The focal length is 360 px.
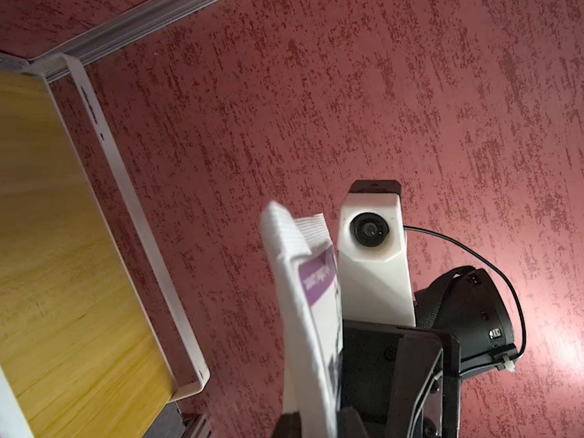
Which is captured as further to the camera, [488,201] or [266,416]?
[266,416]

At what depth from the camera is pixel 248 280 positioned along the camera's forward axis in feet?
2.424

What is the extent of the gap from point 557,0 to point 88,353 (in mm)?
760

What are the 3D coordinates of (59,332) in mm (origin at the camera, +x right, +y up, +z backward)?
(-111, -52, -182)

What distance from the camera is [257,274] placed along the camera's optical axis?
0.733 meters

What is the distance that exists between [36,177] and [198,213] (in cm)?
53.7

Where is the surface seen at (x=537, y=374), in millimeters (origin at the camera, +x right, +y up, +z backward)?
(486, -289, -668)

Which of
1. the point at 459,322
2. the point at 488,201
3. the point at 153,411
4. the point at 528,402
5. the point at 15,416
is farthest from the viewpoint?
the point at 528,402

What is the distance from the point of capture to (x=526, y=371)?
67.1 cm

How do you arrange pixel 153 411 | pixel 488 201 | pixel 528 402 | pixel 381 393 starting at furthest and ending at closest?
1. pixel 528 402
2. pixel 488 201
3. pixel 153 411
4. pixel 381 393

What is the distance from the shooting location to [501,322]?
0.821ft

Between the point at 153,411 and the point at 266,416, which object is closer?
the point at 153,411

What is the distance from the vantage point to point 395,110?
0.631 meters

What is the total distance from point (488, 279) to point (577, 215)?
1.653 ft

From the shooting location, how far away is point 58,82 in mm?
221

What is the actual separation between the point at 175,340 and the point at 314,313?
18.0 cm

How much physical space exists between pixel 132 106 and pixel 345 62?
410mm

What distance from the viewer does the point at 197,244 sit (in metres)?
0.744

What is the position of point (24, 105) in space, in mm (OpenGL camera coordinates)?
(-142, 57, -205)

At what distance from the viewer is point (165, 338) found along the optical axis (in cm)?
24.2

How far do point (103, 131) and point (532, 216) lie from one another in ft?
2.223

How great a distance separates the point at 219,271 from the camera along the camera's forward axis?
0.746m

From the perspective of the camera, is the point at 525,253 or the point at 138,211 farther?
the point at 525,253
